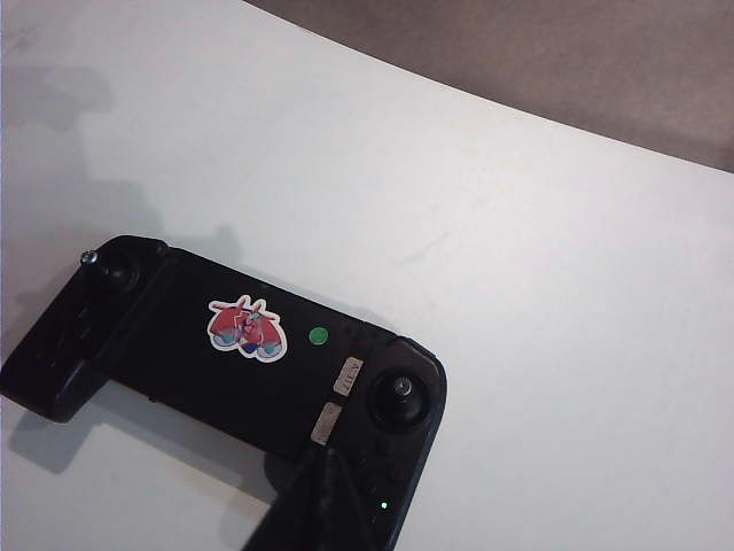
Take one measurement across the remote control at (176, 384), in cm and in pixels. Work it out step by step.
Real span: about 20.7 cm
Edges: (32, 327), (417, 479)
Apparent span = sqrt((417 - 32)^2 + (479 - 327)^2) = 414 px
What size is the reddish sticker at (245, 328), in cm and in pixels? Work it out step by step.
Real span: about 3.8 cm
Edges: (208, 328), (281, 328)
Apparent span = 281 - 208 = 73 px
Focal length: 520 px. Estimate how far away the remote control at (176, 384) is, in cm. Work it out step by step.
Distance from the camera = focal length * real span / apparent span = 520 * 20.7 / 414 = 26.0 cm
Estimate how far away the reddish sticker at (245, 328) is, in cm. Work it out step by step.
Distance from the camera = focal length * real span / apparent span = 520 * 3.8 / 73 = 27.1 cm
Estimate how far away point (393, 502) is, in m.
0.22
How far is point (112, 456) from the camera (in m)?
0.29
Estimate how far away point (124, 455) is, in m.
0.29
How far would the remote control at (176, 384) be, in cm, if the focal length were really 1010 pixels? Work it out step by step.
Distance from the camera = focal length * real span / apparent span = 1010 * 20.7 / 414 = 50.5 cm
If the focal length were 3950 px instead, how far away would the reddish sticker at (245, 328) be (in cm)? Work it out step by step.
Distance from the camera = focal length * real span / apparent span = 3950 * 3.8 / 73 = 205.6 cm
